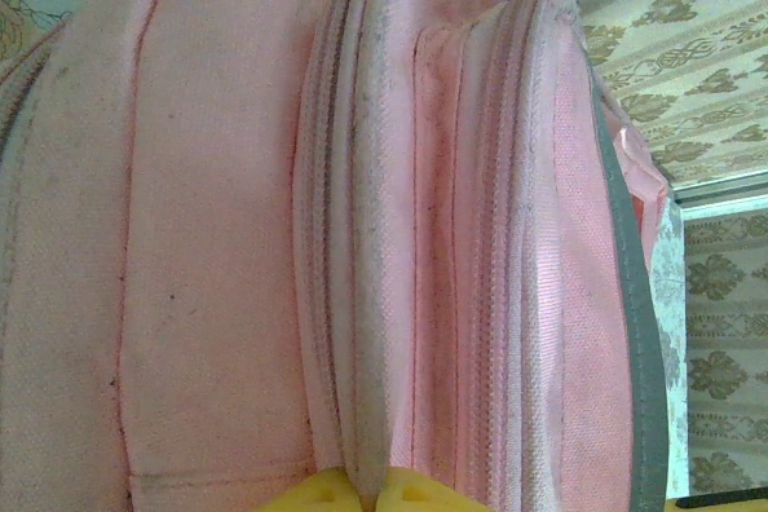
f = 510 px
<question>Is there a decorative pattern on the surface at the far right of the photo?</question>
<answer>Yes, the surface at the far right bears a decorative pattern.</answer>
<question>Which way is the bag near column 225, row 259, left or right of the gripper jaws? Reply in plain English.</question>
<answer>Going by the photo, left.</answer>
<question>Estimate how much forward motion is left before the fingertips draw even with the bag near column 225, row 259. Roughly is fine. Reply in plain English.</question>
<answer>I'd say 0.02 meters.</answer>
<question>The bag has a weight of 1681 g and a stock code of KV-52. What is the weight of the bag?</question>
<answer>1681 g</answer>
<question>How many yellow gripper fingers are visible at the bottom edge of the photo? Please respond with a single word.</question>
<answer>Two</answer>
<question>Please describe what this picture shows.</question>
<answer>The picture shows a close view of a worn pink fabric bag with zippers and grey trim, with yellow gripper fingers at the bottom and an ornately patterned surface at the right.</answer>
